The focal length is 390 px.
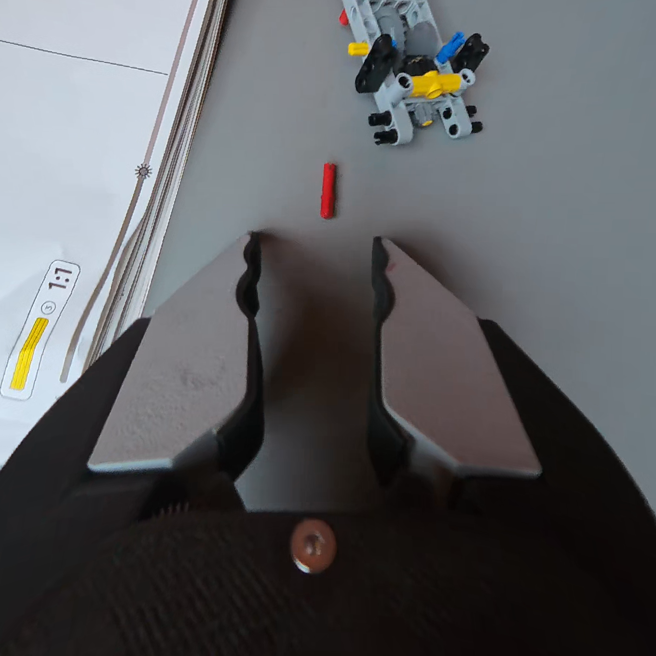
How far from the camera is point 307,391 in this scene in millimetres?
149

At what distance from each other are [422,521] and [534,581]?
14 millimetres

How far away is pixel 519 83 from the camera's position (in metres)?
0.177

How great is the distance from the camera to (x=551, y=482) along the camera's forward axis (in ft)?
0.216

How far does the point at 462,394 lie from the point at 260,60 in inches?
6.47

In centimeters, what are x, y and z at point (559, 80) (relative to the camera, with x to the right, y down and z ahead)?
(11.6, -12.5, 18.1)

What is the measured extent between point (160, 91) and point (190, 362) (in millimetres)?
121

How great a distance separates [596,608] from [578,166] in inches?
7.41

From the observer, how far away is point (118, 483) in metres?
0.064

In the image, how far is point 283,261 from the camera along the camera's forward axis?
0.152 meters

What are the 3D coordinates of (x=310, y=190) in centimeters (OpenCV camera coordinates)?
(-0.8, -5.9, 15.6)

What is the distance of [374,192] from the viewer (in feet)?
0.526

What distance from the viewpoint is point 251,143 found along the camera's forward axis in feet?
0.505

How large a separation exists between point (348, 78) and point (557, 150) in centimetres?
10.5

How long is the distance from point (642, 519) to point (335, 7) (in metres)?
0.212

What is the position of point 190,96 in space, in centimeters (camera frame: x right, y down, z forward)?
(-5.7, -9.6, 14.6)

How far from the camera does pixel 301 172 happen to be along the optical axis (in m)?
0.156

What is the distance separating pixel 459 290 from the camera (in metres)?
0.163
